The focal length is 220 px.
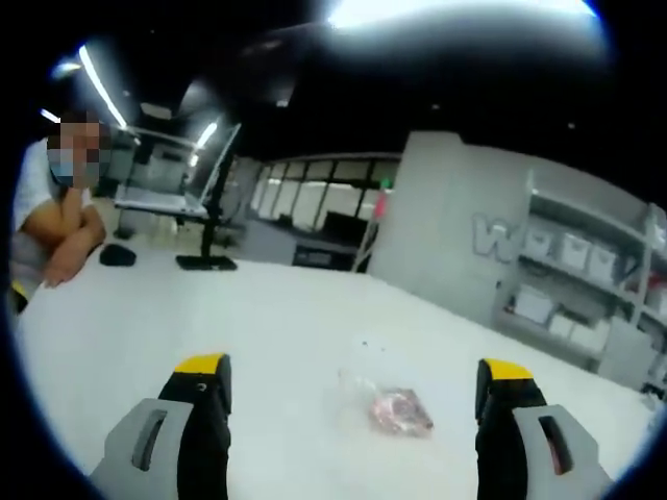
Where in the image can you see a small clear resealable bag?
(390, 406)

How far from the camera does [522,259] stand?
1731 millimetres

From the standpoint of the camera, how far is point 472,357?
42.3cm

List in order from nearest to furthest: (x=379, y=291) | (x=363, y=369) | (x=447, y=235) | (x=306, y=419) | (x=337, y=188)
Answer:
(x=306, y=419)
(x=363, y=369)
(x=379, y=291)
(x=447, y=235)
(x=337, y=188)

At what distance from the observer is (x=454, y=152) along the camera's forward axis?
236.9cm

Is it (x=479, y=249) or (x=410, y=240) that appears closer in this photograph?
(x=479, y=249)

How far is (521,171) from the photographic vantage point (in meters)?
1.797

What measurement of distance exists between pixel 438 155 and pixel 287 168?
12.896 feet

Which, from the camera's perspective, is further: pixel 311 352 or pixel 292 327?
pixel 292 327

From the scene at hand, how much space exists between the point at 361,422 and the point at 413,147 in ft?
10.764

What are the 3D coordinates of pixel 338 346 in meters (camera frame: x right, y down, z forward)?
(-0.015, 0.152, 0.356)

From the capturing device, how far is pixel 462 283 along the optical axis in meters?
2.174

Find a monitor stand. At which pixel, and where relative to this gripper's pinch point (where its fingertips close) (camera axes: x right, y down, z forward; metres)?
(205,261), offset (-0.391, -0.044, 0.379)

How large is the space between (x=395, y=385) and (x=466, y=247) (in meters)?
2.304

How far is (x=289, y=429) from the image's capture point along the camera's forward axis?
159mm

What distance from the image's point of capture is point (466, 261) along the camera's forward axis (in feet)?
7.120

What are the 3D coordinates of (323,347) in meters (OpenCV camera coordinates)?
(-0.038, 0.146, 0.338)

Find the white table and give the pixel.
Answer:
[155,324]

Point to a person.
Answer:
(56, 225)

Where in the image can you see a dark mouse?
[116,253]

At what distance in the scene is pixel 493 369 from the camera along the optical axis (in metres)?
0.076

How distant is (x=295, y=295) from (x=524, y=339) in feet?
7.575
